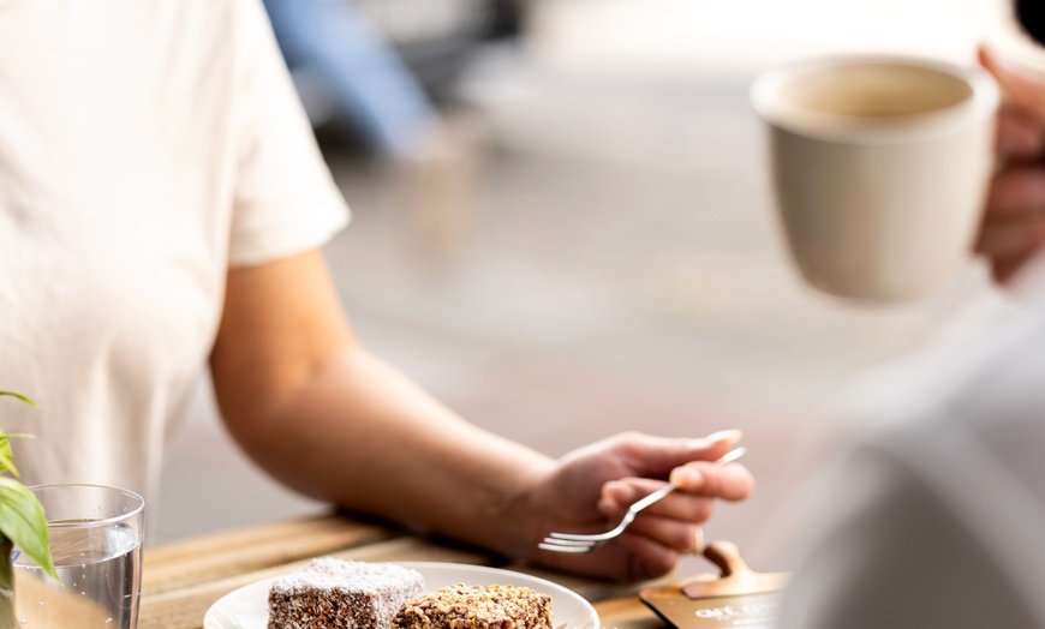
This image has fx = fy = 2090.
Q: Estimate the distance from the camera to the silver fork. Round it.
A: 5 feet or so.
